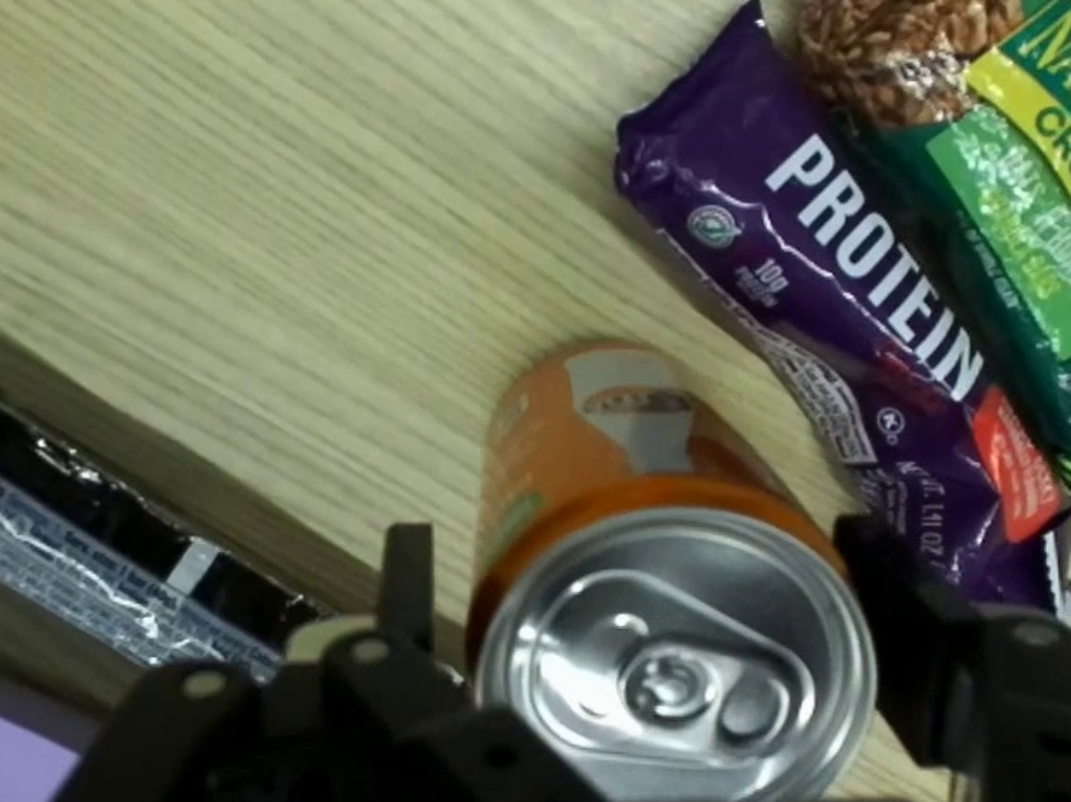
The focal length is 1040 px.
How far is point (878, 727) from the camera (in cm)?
25.8
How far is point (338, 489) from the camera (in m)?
0.24
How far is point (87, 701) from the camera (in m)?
0.27
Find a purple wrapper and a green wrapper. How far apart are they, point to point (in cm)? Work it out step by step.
Purple wrapper: pixel (735, 166), depth ~ 19.3 cm
Green wrapper: pixel (955, 57), depth ~ 18.5 cm
Offset across the image ~ 4.1 cm
Depth offset = 19.3 - 18.5 = 0.8 cm
Straight-line distance = sqrt(offset across the image**2 + depth offset**2) = sqrt(4.1**2 + 0.8**2) = 4.2 cm
